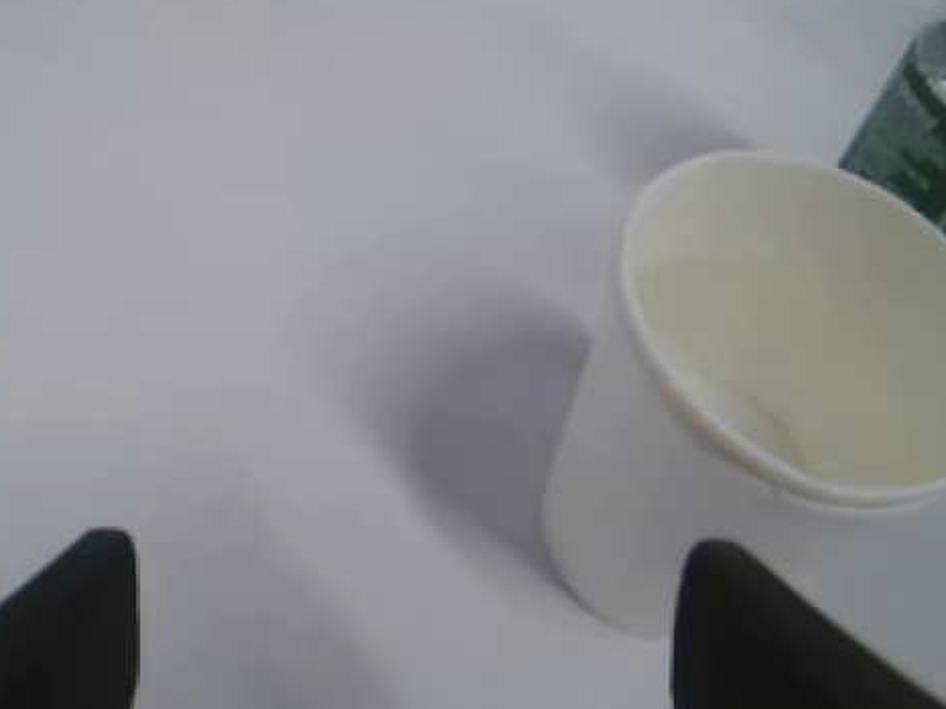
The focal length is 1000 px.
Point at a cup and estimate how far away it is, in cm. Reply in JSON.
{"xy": [798, 376], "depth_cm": 21.8}
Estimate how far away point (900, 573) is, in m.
0.24
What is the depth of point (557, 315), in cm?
28.1
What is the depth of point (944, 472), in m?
0.16
